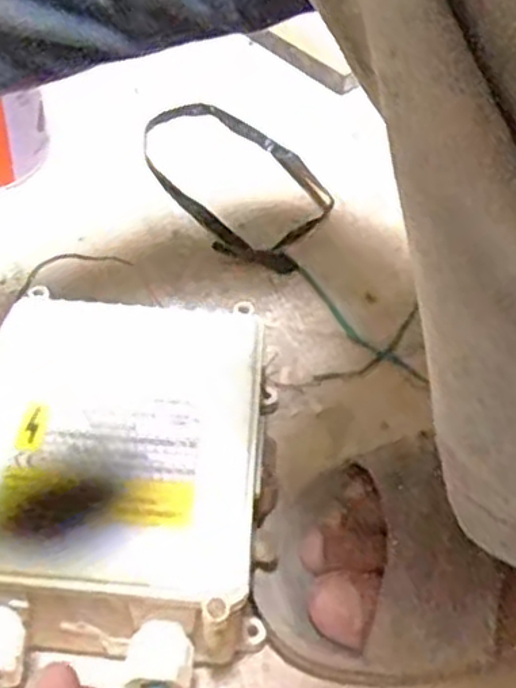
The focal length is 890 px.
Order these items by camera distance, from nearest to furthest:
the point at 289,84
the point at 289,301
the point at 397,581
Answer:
the point at 397,581 < the point at 289,301 < the point at 289,84

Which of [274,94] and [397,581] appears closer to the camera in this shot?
[397,581]

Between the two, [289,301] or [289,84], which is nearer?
[289,301]

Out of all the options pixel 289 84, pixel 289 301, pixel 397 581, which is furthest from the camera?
pixel 289 84

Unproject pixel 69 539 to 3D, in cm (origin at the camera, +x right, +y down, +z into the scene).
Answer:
(-7.6, 7.7, 37.8)

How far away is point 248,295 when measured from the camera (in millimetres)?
557

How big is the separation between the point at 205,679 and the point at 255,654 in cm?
2.4

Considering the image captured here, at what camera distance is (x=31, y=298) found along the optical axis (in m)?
0.469

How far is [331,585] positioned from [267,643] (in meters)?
0.039

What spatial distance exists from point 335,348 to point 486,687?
0.620 ft

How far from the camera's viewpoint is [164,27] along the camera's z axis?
34.7cm

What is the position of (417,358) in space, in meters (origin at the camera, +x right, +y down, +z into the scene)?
(0.092, 0.007, 0.526)

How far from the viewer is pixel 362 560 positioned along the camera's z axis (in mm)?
419

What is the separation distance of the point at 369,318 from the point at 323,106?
245 mm

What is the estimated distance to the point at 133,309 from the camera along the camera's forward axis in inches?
18.68

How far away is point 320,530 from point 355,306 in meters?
0.164

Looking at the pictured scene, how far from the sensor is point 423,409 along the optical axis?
503mm

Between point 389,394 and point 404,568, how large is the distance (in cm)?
12.5

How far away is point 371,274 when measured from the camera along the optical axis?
567mm

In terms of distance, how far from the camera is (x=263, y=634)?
41.8 centimetres

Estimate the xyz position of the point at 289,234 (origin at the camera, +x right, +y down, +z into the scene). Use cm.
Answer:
(2.0, -7.2, 58.2)

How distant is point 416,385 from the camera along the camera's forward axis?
51.5cm
